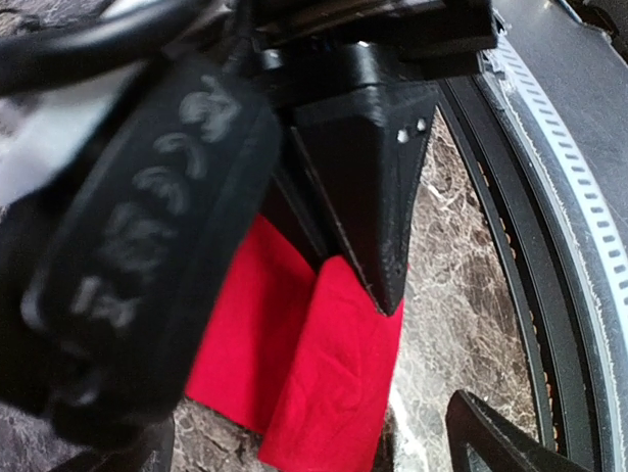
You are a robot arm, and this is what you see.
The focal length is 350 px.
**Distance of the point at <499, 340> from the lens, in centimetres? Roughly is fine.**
About 14 cm.

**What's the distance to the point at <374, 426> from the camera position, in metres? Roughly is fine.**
About 0.09 m.

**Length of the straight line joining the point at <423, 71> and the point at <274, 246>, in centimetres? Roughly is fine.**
About 8 cm.

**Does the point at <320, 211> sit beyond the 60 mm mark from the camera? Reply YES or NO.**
YES.

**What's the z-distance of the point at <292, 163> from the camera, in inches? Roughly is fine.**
About 4 in.

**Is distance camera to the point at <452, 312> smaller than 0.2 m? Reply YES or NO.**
YES.

